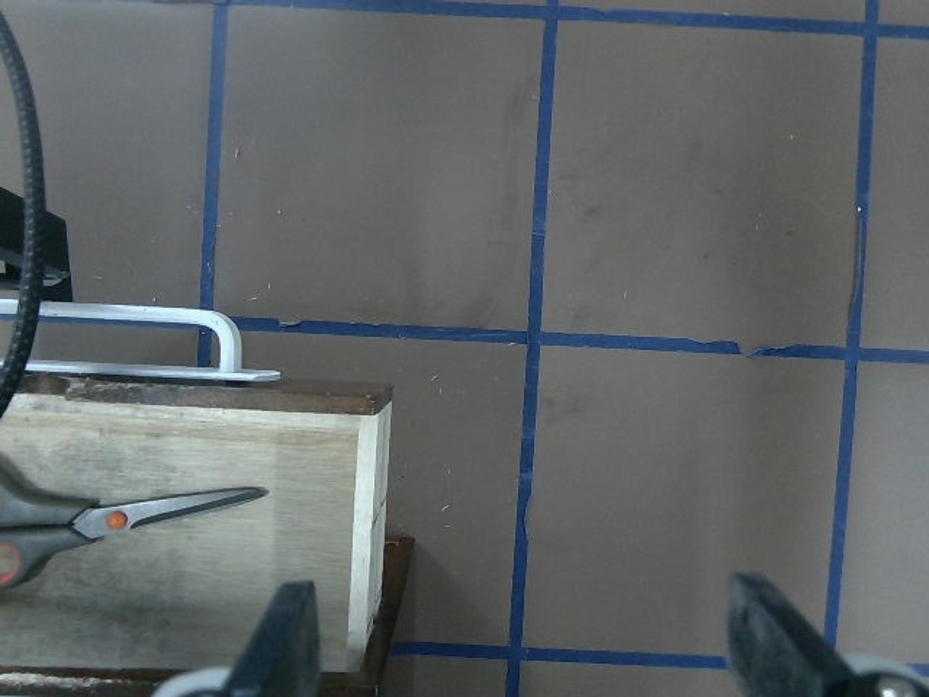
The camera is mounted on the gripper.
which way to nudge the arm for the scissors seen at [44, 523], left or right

left

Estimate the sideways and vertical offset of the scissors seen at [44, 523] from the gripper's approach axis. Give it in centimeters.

left 23 centimeters; down 5 centimeters

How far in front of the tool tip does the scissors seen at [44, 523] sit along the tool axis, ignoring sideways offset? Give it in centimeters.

17 centimeters

